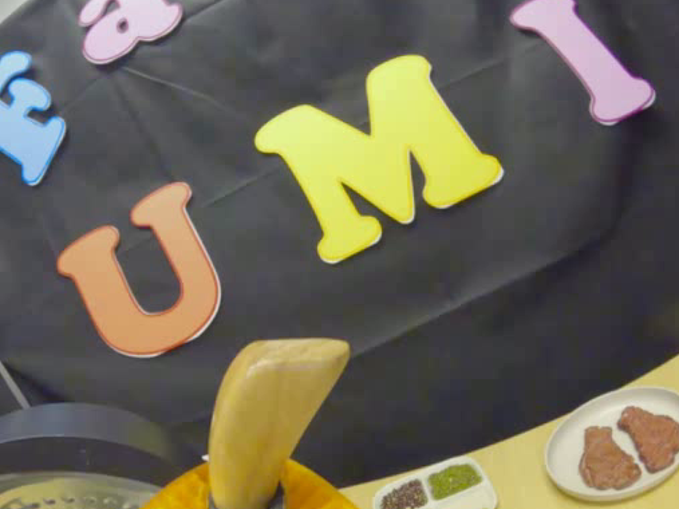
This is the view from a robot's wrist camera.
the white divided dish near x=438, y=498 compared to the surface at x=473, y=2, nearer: The white divided dish near x=438, y=498
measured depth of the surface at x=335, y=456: 69.2 cm
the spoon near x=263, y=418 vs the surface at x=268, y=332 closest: The spoon near x=263, y=418
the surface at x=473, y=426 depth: 69.3 cm
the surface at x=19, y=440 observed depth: 11.4 cm
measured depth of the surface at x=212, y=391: 69.3 cm
